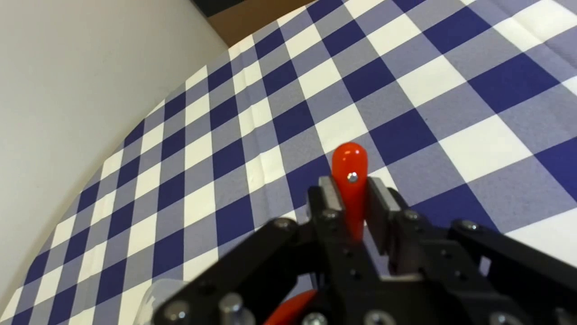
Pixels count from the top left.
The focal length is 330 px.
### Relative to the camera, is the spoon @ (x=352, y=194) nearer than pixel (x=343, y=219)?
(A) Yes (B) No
B

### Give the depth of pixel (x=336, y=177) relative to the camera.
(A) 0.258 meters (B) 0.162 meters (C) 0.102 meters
B

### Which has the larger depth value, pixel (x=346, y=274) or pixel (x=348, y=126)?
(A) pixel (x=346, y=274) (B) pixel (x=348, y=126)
B

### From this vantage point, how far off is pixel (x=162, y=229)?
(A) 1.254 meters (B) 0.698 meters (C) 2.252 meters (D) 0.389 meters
D

